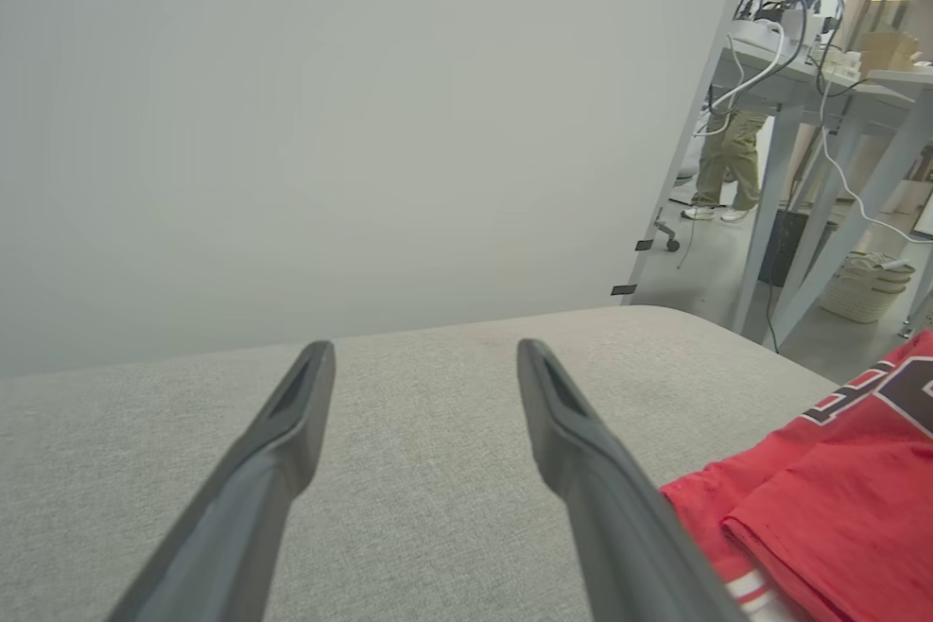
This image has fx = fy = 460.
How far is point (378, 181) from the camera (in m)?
0.617
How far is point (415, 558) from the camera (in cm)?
23.8
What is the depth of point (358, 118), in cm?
57.0
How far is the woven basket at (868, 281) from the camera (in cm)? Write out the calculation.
Physical size ≈ 27.8 cm
Edge pixels: (848, 320), (883, 256)
Apparent size = √((883 - 848)² + (320 - 256)²) = 73 px
Distance = focal length · physical size / apparent size = 460 · 27.8 / 73 = 175.2 cm
